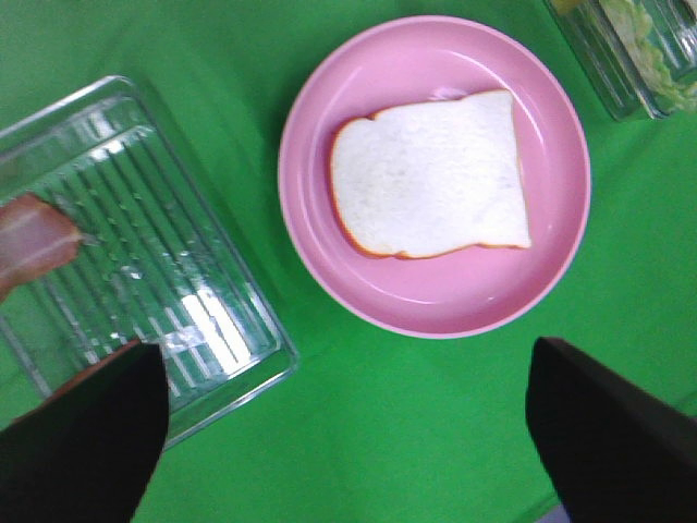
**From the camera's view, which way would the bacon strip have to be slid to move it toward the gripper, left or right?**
right

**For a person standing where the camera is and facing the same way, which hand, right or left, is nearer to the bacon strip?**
left

